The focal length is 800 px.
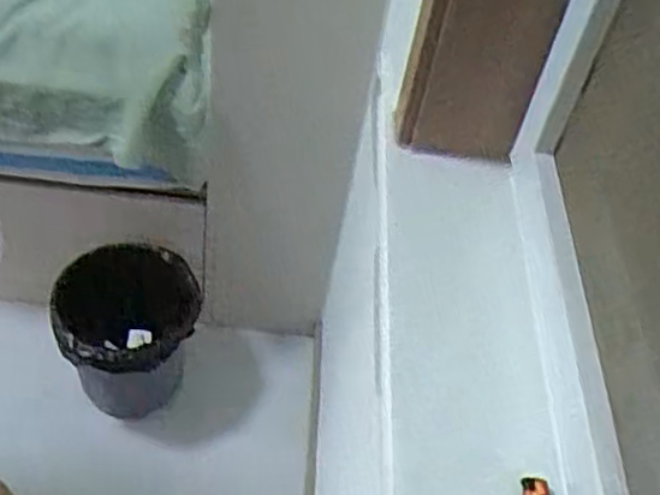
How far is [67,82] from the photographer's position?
1216 millimetres

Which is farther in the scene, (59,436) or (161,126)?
(59,436)

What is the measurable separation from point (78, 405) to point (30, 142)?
21.33 inches

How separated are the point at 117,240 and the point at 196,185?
238 mm

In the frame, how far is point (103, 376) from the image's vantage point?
4.835 feet

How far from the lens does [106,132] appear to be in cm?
128.6

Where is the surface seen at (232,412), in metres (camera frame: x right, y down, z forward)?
(-0.198, 0.337, 1.626)

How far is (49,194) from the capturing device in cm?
144.2

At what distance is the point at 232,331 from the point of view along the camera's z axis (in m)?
1.690

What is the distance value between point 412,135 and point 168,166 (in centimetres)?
57.7

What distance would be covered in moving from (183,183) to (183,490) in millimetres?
605

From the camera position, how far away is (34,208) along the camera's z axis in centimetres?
148.5

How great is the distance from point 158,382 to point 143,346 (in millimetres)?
70

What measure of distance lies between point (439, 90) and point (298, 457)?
3.168ft

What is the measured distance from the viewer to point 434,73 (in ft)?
2.613

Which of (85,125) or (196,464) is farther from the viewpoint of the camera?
(196,464)

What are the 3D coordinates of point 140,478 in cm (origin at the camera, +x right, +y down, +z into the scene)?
(-37.2, 45.3, 155.6)

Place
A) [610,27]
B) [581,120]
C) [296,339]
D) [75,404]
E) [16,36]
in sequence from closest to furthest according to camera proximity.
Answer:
[610,27] → [581,120] → [16,36] → [75,404] → [296,339]

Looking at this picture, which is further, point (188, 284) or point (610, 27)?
point (188, 284)

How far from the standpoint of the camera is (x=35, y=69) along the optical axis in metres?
1.220

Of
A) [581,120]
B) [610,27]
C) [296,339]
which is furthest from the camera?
[296,339]

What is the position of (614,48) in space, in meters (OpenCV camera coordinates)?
(0.222, -0.155, 0.634)

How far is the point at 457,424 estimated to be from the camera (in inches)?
48.08
